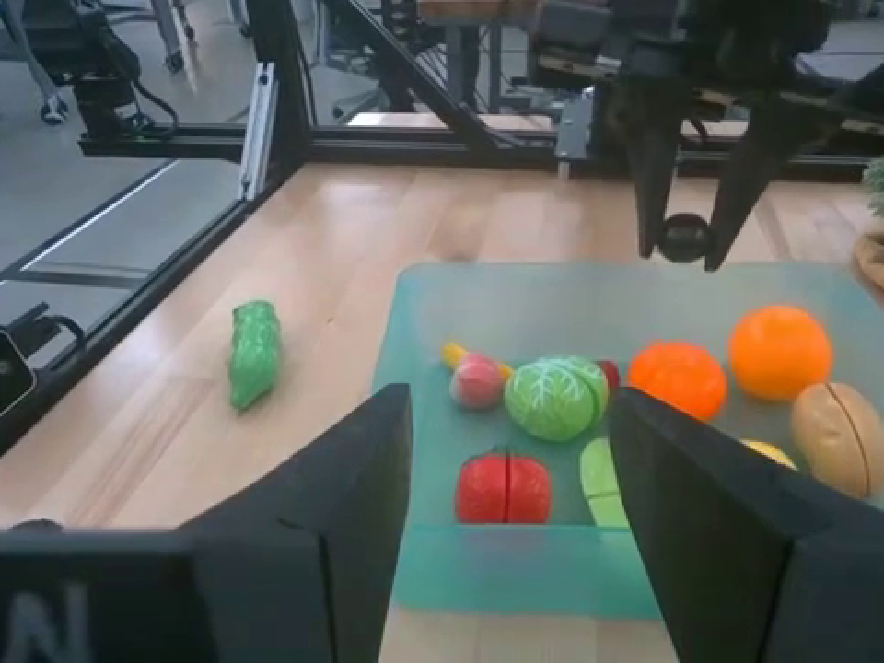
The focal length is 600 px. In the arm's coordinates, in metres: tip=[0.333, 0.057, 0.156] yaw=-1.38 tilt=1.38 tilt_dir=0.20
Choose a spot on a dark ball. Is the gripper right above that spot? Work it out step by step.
Dark ball: pixel (686, 234)
Spot straight below the gripper: below the picture
Error right in the picture ≈ 0.094 m
Error up in the picture ≈ 0.172 m
Picture right, in the arm's axes = (cos(yaw), sin(yaw)) = (cos(-1.38), sin(-1.38)) = (0.190, -0.982)
Picture up, in the arm's axes = (-sin(yaw), cos(yaw)) = (0.982, 0.190)
Move = error right × picture right + error up × picture up = 0.094 × (0.190, -0.982) + 0.172 × (0.982, 0.190) = (0.187, -0.060) m
Target = tip + move = (0.333, 0.057) + (0.187, -0.060) = (0.520, -0.003) m
Length of the move = √(0.187² + (-0.060)²) = 0.196 m
Lined up (within 0.02 m)? 0.196 ≥ 0.02, so no
